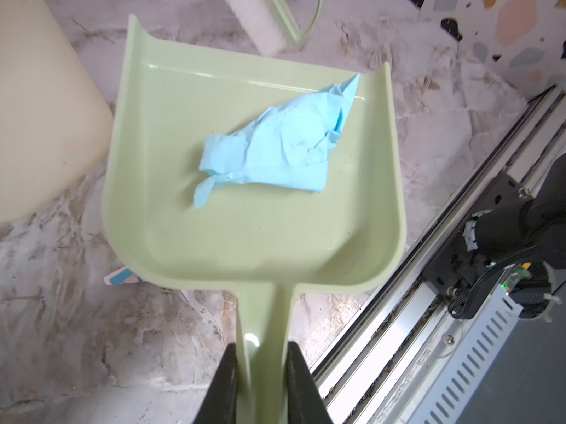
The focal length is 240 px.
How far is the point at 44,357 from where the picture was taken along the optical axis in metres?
0.210

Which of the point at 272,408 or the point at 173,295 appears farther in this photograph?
the point at 173,295

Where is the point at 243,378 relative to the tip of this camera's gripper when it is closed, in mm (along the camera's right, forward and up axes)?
(-2, -20, 7)

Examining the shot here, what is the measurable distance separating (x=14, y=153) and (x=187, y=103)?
0.187 m

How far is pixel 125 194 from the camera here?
0.292 ft

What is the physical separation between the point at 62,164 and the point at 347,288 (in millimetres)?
295

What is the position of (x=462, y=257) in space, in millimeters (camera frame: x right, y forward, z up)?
(221, 317, -53)

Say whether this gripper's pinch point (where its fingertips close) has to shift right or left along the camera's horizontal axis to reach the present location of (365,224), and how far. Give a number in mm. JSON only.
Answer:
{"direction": "right", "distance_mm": 51}

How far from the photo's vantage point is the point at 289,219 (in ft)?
0.399

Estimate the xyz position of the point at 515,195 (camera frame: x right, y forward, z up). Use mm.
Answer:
(313, 359, 20)

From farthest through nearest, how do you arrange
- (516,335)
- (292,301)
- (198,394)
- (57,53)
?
(516,335)
(198,394)
(57,53)
(292,301)

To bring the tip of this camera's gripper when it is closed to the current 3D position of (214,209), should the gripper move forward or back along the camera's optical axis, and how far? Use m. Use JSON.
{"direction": "forward", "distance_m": 0.023}

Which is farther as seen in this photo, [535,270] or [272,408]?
[535,270]

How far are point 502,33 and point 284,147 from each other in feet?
1.834

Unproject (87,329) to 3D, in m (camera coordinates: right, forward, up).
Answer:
(-0.205, 0.225, -0.115)

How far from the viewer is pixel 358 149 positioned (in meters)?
0.136

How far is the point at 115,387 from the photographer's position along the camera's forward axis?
0.216 meters

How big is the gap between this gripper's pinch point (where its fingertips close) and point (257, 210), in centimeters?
6.2

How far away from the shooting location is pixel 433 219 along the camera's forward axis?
1.108 ft

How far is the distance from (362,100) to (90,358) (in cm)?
32.0

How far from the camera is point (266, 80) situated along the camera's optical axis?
0.426 feet

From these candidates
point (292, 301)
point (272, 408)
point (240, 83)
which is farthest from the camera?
point (240, 83)

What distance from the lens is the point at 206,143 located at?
11.5cm

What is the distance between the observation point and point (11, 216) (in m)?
0.219

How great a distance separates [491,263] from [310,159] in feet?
1.027

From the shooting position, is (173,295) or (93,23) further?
(93,23)

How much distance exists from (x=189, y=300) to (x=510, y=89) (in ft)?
1.865
